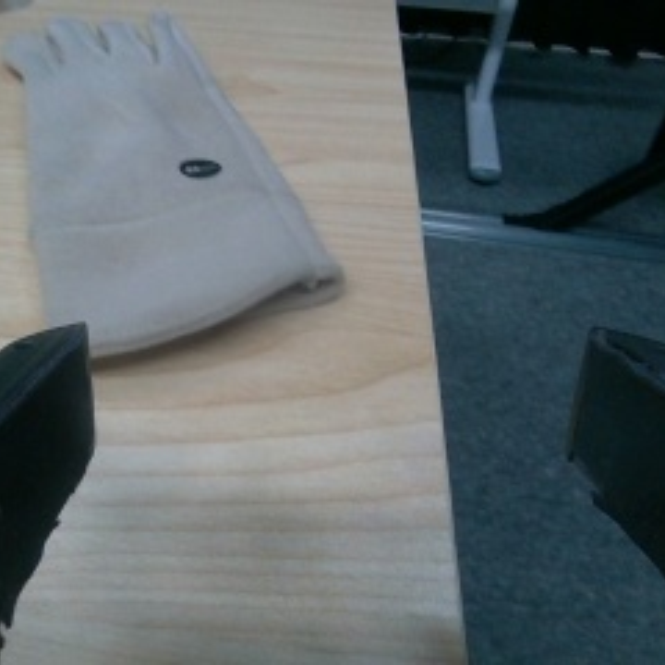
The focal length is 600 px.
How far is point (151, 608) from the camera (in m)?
0.118
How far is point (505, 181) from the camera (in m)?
1.366
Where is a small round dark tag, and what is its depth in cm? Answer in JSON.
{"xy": [195, 167], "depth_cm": 21.0}
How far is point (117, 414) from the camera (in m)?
0.150
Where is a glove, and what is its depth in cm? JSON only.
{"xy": [175, 239], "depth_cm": 18.5}
